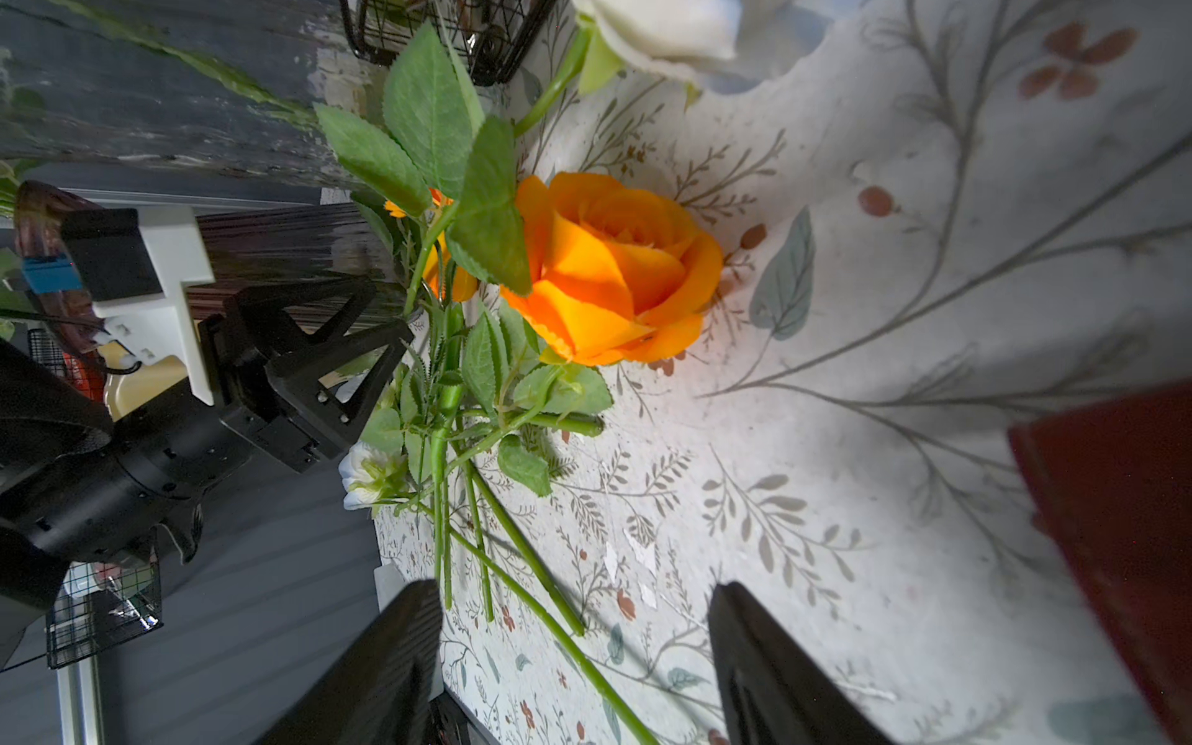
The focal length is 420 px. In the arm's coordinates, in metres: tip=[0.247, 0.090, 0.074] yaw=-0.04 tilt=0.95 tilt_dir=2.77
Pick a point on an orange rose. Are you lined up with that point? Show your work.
Orange rose: at (626, 265)
Where the gripper would land, going straight down: (751, 505)
Error right in the picture ≈ -0.016 m
Error up in the picture ≈ 0.071 m
Picture right, in the arm's axes = (cos(yaw), sin(yaw)) = (cos(-0.04), sin(-0.04)) = (0.999, -0.040)
Picture up, in the arm's axes = (-sin(yaw), cos(yaw)) = (0.040, 0.999)
Move = error right × picture right + error up × picture up = -0.016 × (0.999, -0.040) + 0.071 × (0.040, 0.999) = (-0.013, 0.072) m
Target = tip + move = (0.247, 0.090) + (-0.013, 0.072) = (0.234, 0.162) m
Length of the move = √((-0.013)² + 0.072²) = 0.073 m
Lined up (within 0.02 m)? 0.073 ≥ 0.02, so no
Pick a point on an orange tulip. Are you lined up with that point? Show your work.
Orange tulip: at (461, 288)
Where the gripper would land, going straight down: (751, 505)
Error right in the picture ≈ -0.187 m
Error up in the picture ≈ 0.061 m
Picture right, in the arm's axes = (cos(yaw), sin(yaw)) = (cos(-0.04), sin(-0.04)) = (0.999, -0.040)
Picture up, in the arm's axes = (-sin(yaw), cos(yaw)) = (0.040, 0.999)
Move = error right × picture right + error up × picture up = -0.187 × (0.999, -0.040) + 0.061 × (0.040, 0.999) = (-0.184, 0.068) m
Target = tip + move = (0.247, 0.090) + (-0.184, 0.068) = (0.063, 0.158) m
Length of the move = √((-0.184)² + 0.068²) = 0.196 m
Lined up (within 0.02 m)? 0.196 ≥ 0.02, so no
